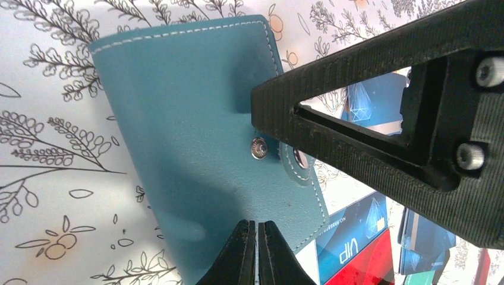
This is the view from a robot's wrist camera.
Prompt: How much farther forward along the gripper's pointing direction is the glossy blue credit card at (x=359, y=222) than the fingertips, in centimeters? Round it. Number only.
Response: 7

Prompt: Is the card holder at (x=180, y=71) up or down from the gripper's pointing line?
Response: up

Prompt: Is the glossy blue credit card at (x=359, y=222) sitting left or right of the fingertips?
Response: right

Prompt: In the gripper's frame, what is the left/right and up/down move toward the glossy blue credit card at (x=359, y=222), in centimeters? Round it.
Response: right 7; down 6

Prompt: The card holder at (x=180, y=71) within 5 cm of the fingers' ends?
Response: No.

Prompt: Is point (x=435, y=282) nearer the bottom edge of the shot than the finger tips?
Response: Yes.

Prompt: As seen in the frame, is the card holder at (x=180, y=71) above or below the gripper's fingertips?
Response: Above.

